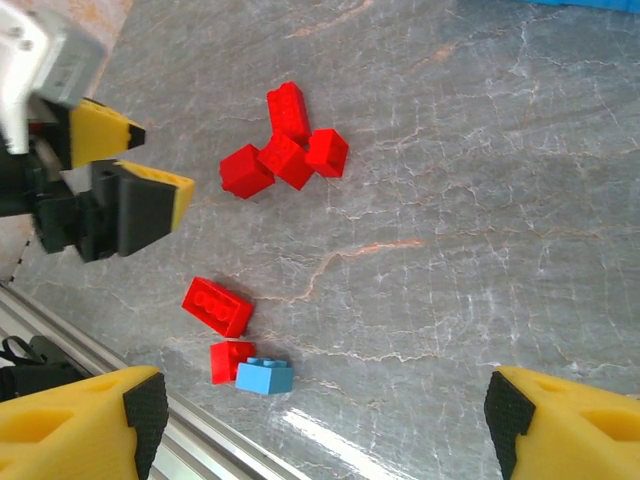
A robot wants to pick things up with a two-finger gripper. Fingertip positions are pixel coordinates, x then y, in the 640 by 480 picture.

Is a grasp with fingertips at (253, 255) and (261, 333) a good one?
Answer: No

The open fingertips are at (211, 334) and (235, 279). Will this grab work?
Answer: Yes

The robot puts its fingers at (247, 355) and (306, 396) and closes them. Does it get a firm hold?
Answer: No

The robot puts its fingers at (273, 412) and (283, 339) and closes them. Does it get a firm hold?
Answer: Yes

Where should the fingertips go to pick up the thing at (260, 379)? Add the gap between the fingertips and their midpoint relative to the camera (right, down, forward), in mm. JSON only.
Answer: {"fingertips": [[267, 404], [277, 345]], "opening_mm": 46, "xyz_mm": [-42, 112, 316]}

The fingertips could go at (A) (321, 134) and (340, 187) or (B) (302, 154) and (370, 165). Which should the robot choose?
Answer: A

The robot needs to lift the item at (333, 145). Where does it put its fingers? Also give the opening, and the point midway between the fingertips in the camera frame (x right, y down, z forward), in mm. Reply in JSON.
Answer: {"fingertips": [[324, 197], [343, 122]], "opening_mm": 72, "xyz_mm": [9, -68, 345]}

